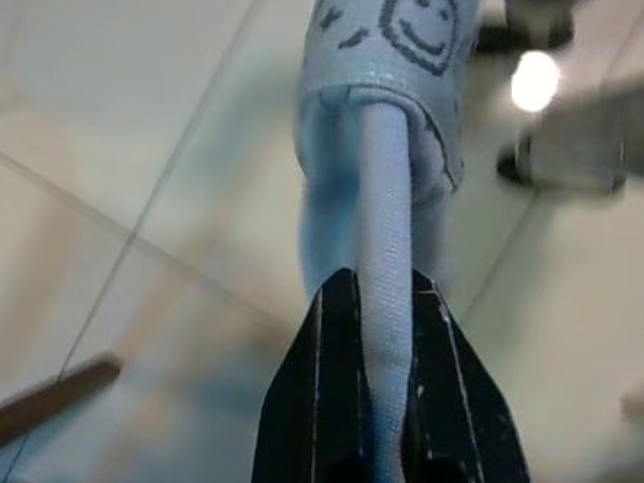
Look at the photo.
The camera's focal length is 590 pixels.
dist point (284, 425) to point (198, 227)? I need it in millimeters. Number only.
915
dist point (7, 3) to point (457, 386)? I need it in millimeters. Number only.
1117
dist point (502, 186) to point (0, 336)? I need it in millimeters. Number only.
877
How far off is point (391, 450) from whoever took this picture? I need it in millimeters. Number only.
75
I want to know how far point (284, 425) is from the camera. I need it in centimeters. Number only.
7.1
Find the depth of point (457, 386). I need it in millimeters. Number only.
73
